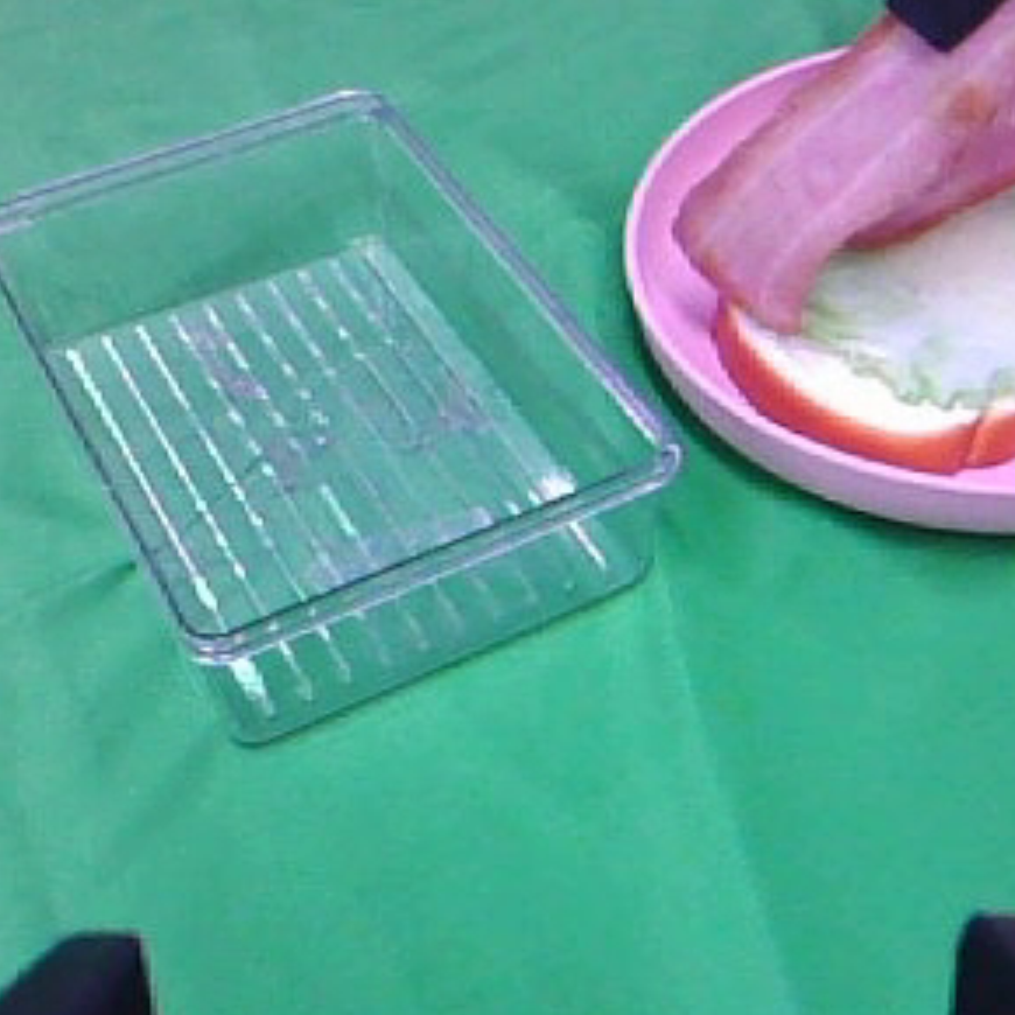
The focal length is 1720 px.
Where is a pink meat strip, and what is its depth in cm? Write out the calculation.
Pixel: (866, 141)
Edges: (828, 67), (942, 180)
Size in the image = √((942 − 828)² + (180 − 67)²) = 161 px
Real size ≈ 4.4 cm
Depth = focal length × real size / size in the image = 1720 × 4.4 / 161 = 47.0 cm
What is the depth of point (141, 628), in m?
0.463
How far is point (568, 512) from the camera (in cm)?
42.7
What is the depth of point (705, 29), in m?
0.645
